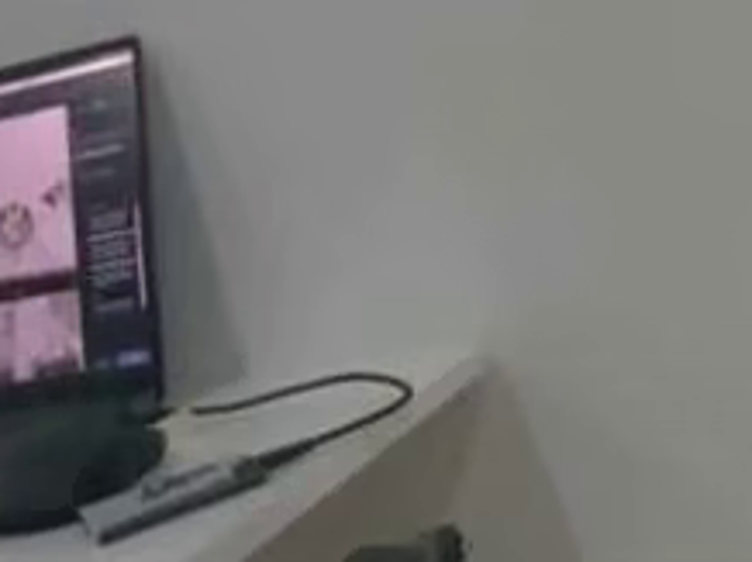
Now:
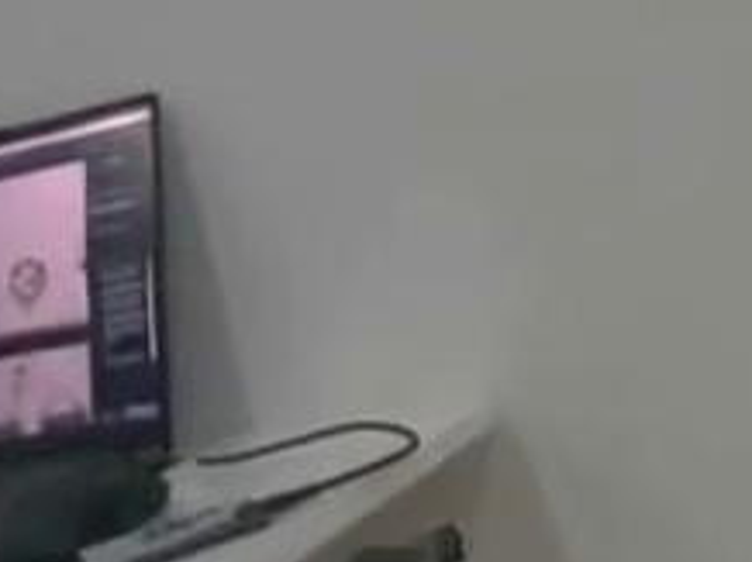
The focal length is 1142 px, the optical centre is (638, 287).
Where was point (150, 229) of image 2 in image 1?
[136, 175]
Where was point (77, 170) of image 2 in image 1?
[59, 115]
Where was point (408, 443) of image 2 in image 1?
[401, 394]
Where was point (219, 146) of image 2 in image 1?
[204, 91]
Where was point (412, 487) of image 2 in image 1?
[405, 437]
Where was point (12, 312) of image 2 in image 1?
out of view
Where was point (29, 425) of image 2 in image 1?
[21, 372]
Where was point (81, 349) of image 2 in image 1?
[70, 296]
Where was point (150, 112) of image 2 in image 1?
[132, 55]
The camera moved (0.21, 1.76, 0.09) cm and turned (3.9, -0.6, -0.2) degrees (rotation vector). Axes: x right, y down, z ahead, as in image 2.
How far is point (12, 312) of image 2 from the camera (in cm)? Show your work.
In image 1: out of view, so can't triangulate
Estimated depth ≈ 84.8 cm
